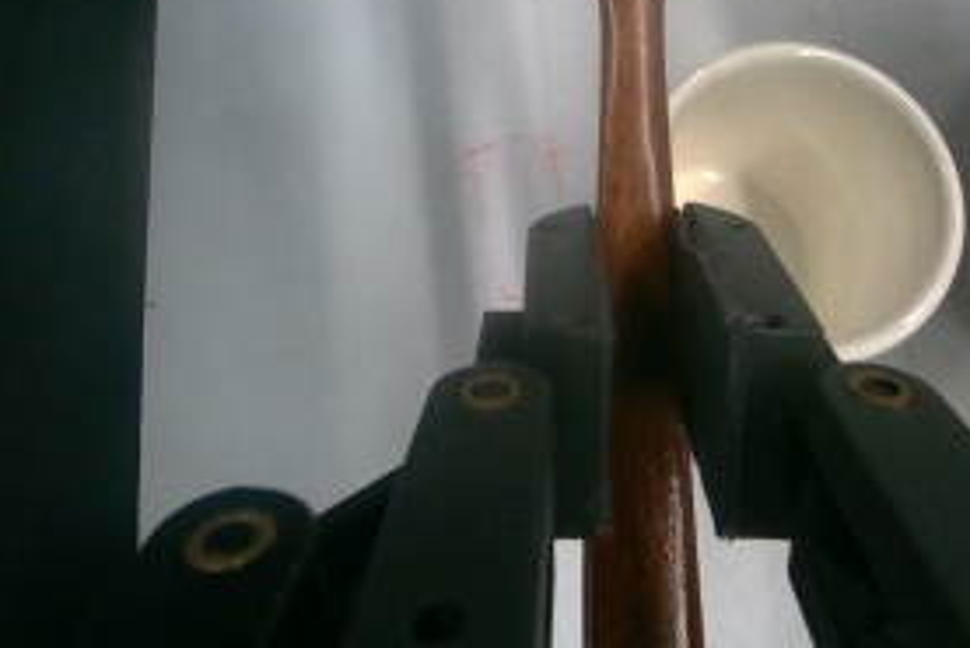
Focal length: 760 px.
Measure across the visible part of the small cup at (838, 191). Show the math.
True size ≈ 6.1 cm
Edges: (702, 66), (947, 291)
Size in the image = sqrt((947 - 702)^2 + (291 - 66)^2) = 333 px
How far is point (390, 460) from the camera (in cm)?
18.8
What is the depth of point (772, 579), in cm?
18.7
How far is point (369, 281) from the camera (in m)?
0.199
